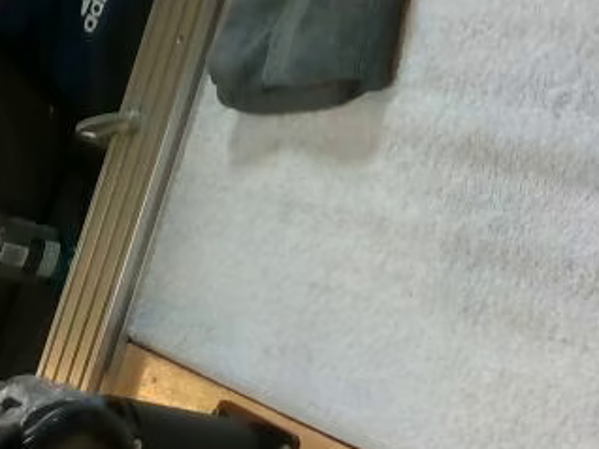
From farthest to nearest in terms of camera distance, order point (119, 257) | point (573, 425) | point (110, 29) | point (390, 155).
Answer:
point (110, 29) > point (119, 257) > point (390, 155) > point (573, 425)

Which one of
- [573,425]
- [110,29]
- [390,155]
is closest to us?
[573,425]

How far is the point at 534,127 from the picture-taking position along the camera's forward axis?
1.684 ft

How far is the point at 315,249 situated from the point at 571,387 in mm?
197

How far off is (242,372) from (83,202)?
714 mm

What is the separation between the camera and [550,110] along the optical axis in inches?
20.03

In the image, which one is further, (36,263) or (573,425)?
(36,263)

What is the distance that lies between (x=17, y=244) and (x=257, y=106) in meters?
0.70

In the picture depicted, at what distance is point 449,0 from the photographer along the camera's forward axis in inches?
23.09

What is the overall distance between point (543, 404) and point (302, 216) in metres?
0.21

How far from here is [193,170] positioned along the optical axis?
748mm

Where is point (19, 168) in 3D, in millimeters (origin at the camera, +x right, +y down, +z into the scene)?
(-343, -68, 1408)

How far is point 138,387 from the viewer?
73.1cm

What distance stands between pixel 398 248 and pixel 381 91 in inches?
3.68

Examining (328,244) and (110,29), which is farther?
(110,29)

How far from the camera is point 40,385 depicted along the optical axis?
51.4cm

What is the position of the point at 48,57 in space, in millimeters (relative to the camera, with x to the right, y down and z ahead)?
(-296, -196, 1354)

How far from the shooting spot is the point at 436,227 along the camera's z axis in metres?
0.55

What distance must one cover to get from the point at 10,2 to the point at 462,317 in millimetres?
985

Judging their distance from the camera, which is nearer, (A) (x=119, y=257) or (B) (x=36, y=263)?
(A) (x=119, y=257)

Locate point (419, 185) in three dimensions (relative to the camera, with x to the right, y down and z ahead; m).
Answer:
(0.059, -0.019, 0.566)

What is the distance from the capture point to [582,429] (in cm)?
44.7

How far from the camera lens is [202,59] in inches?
30.32
